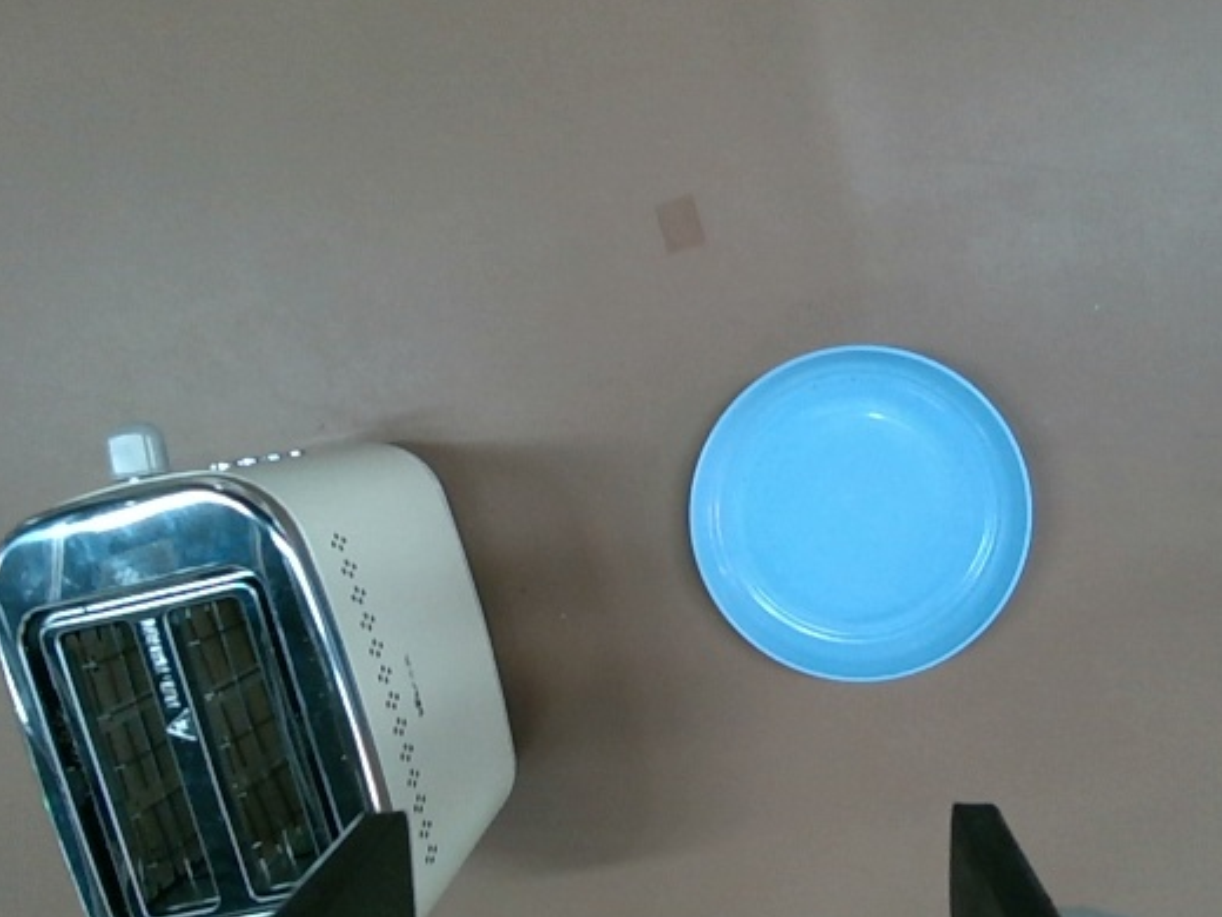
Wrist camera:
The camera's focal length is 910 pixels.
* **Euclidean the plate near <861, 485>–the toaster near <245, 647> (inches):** 13.1
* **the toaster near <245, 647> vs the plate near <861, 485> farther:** plate
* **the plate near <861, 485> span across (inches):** 7.9
